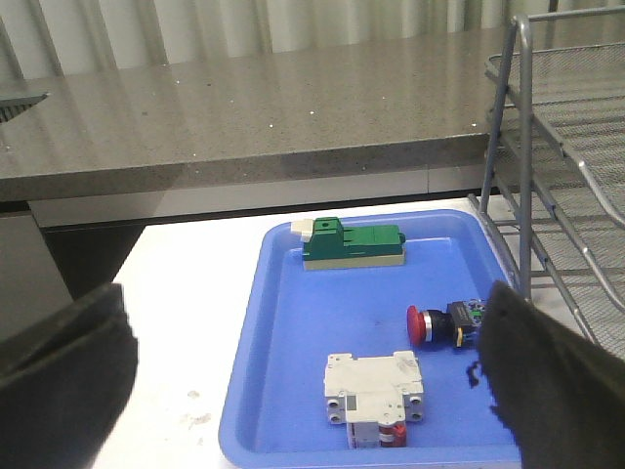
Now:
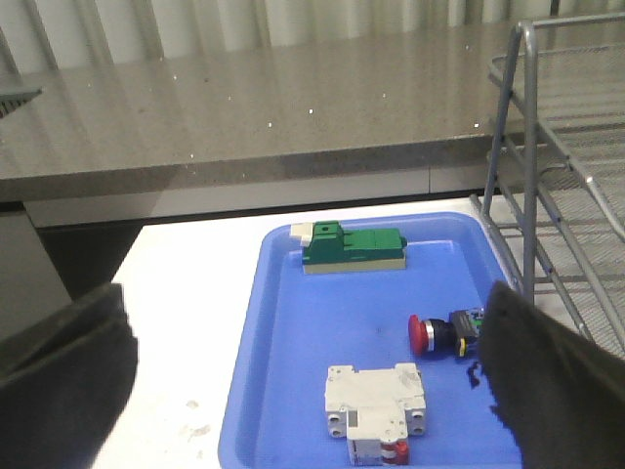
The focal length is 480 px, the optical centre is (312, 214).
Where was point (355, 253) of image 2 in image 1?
[355, 249]
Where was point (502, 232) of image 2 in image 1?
[500, 229]
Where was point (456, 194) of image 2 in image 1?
[454, 194]
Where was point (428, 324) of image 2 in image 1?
[426, 315]
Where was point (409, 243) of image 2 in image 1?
[408, 240]
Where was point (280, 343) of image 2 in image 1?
[280, 335]
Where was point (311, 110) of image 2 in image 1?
[311, 112]
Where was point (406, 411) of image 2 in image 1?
[404, 396]
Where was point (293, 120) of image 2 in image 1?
[294, 121]
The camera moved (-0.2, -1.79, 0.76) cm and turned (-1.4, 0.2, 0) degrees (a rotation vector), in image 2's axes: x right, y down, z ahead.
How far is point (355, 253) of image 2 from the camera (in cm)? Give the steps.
Match in image 1: (355, 249)
Lens distortion: small
Without the rotation = (355, 249) rotated by (1.4, -0.2, 0) degrees = (353, 237)
Shift in y = 237 - 253 = -16 px
Pixels from centre = 237 - 214 = 23 px
Depth = (focal length × move down - pixels from centre × move ahead) / shift = (480 × (-1.79) - 23 × 0.76) / (-16) = (-859.2 - 17.48) / (-16) = -876.68 / (-16) = 54.8 cm
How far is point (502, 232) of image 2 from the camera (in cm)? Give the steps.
Match in image 1: (500, 229)
Lens distortion: small
Without the rotation = (500, 229) rotated by (1.4, -0.2, 0) degrees = (498, 217)
Shift in y = 217 - 232 = -15 px
Pixels from centre = 217 - 214 = 3 px
Depth = (focal length × move down - pixels from centre × move ahead) / shift = (480 × (-1.79) - 3 × 0.76) / (-15) = (-859.2 - 2.28) / (-15) = -861.48 / (-15) = 57.4 cm
